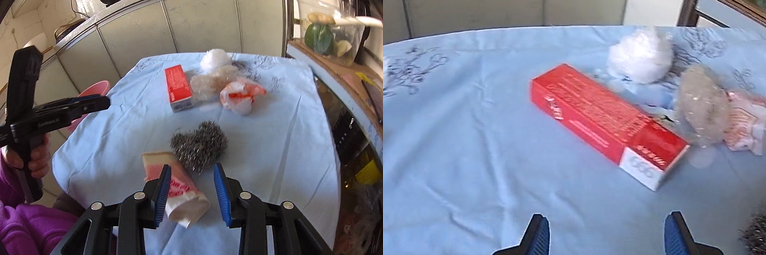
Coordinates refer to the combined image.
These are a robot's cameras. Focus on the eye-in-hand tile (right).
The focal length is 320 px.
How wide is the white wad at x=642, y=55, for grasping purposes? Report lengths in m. About 0.066 m, judging by the image.
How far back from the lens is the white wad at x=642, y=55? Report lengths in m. Depth: 0.299 m.
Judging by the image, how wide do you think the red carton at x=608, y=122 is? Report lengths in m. Around 0.047 m across.
